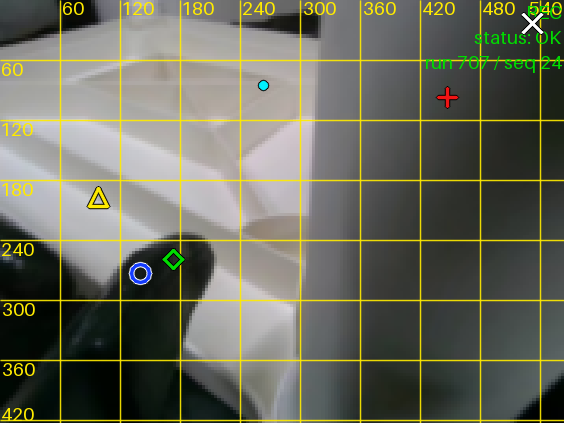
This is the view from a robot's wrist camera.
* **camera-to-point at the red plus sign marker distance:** 2 inches.
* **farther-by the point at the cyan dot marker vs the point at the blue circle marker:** 7 inches.
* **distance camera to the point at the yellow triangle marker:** 7 inches.
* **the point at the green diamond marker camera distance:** 3 inches.
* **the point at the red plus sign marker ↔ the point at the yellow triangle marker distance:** 7 inches.
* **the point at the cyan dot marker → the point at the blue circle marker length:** 8 inches.
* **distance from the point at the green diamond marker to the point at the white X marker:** 3 inches.
